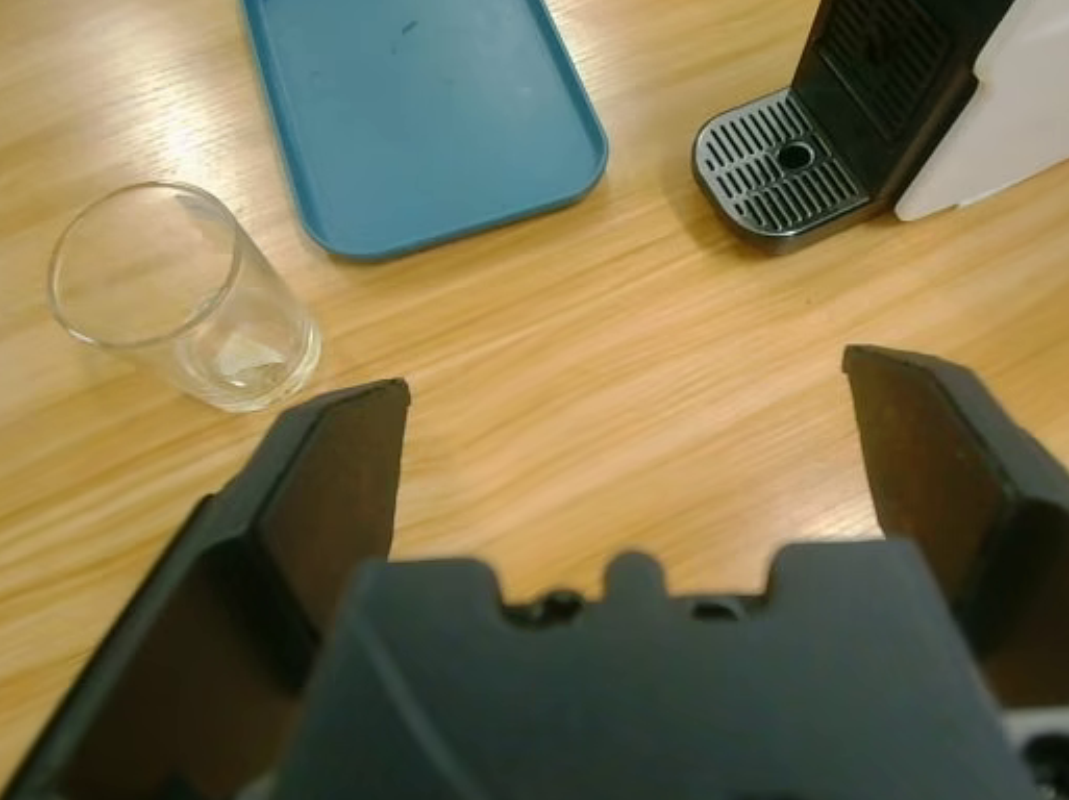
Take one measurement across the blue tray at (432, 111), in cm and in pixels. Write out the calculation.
True span ≈ 17.1 cm
Edges: (274, 117), (556, 36)
Span in pixels = √((556 − 274)² + (117 − 36)²) = 293 px
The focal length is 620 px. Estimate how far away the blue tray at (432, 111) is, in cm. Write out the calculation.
Depth = focal length × true span / span in pixels = 620 × 17.1 / 293 = 36.2 cm
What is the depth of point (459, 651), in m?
0.05
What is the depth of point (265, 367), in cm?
27.4
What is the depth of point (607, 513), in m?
0.29
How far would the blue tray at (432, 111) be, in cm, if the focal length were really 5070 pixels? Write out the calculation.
Depth = focal length × true span / span in pixels = 5070 × 17.1 / 293 = 295.9 cm
